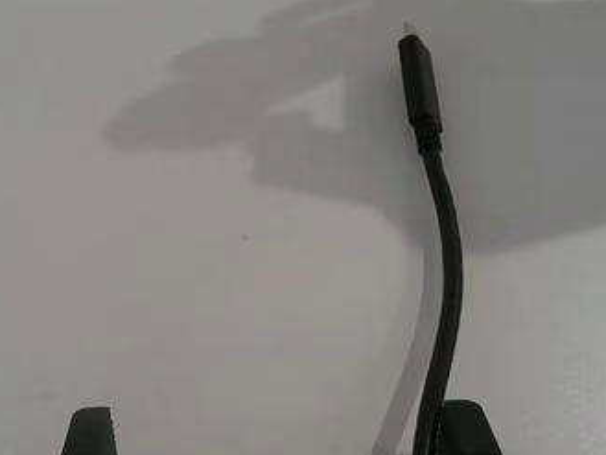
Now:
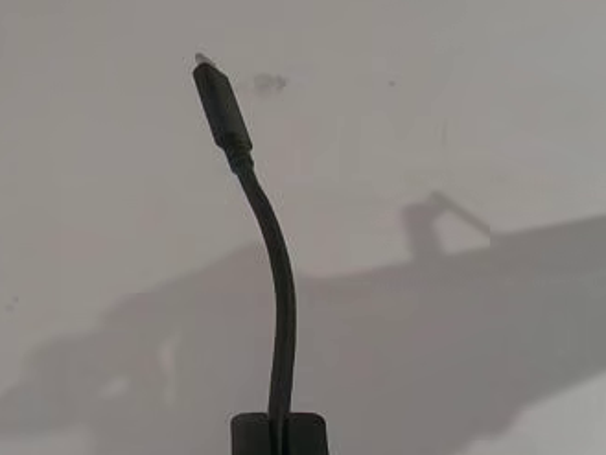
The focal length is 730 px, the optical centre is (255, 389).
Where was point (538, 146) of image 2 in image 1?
out of view
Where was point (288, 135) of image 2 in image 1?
out of view
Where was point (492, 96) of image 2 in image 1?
out of view
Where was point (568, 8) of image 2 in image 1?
out of view
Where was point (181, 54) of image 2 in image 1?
out of view
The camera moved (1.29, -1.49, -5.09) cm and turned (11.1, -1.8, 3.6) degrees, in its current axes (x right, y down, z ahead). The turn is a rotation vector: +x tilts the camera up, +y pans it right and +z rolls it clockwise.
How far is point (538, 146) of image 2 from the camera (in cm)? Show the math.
Same point in image 1: out of view, so can't triangulate
Depth by eye ≈ 30.7 cm
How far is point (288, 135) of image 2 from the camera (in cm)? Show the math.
Same point in image 1: out of view, so can't triangulate
Depth by eye ≈ 34.6 cm
